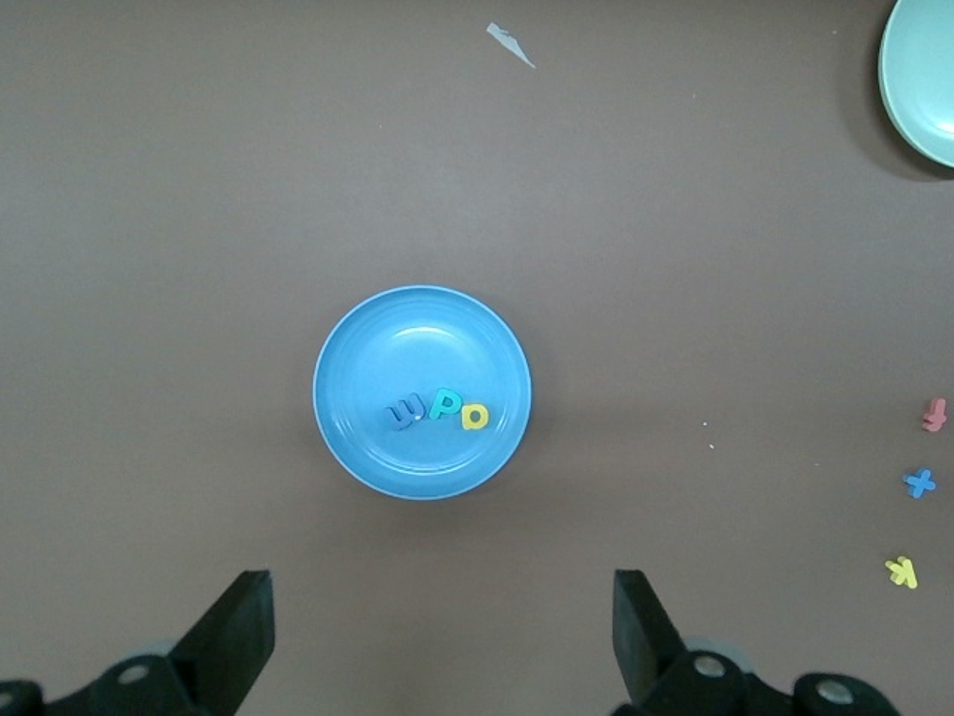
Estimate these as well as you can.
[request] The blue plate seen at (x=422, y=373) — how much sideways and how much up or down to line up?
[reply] left by 0.045 m; up by 0.021 m
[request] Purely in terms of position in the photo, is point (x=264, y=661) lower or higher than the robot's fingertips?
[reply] lower
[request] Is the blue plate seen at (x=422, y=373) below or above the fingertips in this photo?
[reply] above
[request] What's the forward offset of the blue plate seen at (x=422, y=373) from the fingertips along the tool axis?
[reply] 0.380 m
